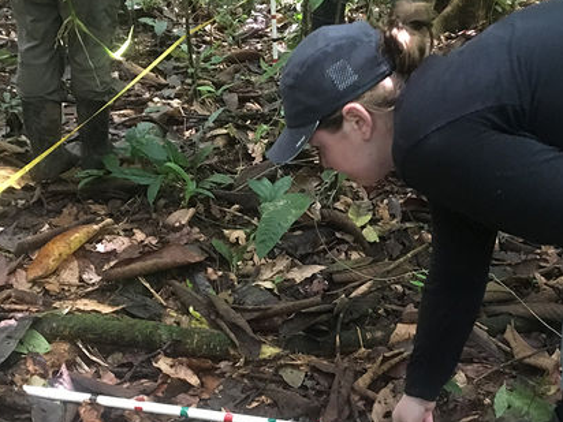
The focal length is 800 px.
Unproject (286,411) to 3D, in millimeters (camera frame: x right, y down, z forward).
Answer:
(16, 674, 2665)

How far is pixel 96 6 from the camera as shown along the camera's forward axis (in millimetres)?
3594

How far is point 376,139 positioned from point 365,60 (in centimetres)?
18

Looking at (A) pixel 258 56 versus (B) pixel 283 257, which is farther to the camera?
(A) pixel 258 56

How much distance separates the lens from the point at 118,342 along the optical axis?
9.64 feet

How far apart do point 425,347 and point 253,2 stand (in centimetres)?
419

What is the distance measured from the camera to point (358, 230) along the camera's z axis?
3460 millimetres

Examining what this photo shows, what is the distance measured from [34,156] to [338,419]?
2.14 metres

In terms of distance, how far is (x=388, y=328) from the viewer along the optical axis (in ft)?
9.79

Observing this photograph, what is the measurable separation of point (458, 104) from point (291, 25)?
4.06 metres

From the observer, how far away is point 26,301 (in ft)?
10.1

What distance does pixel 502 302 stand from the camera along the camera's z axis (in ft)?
10.2

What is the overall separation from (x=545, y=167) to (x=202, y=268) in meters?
2.01

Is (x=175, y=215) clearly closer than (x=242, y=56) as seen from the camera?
Yes

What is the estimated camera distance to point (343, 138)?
1.83 metres

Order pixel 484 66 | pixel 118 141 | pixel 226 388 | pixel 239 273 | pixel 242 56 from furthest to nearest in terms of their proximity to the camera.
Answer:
pixel 242 56
pixel 118 141
pixel 239 273
pixel 226 388
pixel 484 66

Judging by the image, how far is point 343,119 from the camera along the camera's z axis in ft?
5.90

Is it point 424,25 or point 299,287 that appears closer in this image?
point 424,25

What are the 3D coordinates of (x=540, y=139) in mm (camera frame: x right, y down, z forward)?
(526, -144, 1628)

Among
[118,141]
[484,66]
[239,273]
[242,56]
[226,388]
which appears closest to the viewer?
[484,66]

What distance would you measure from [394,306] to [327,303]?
0.26 m

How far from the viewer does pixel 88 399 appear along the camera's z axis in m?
2.54

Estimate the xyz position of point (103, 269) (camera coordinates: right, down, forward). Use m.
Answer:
(-0.74, 0.24, 3.30)
